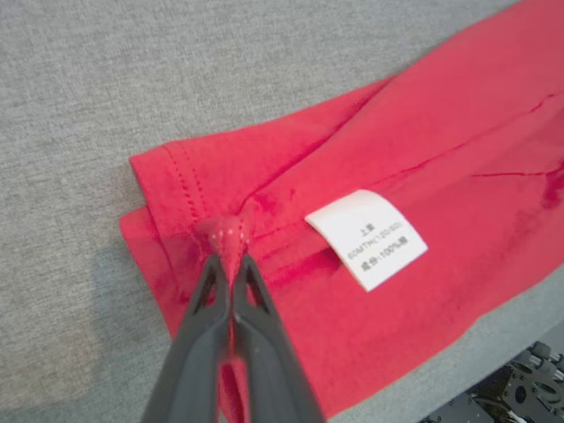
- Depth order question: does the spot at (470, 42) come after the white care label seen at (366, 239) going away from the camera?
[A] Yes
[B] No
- A
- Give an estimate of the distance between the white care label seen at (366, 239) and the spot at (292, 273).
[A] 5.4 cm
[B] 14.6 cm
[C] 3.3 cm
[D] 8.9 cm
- C
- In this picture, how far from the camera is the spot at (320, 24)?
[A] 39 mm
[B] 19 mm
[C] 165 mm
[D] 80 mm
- C
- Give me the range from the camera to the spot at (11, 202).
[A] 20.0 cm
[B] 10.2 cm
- B
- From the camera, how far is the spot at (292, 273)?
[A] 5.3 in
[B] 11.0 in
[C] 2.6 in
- A
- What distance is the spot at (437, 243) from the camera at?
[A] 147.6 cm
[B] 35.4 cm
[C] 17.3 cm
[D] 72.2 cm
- C
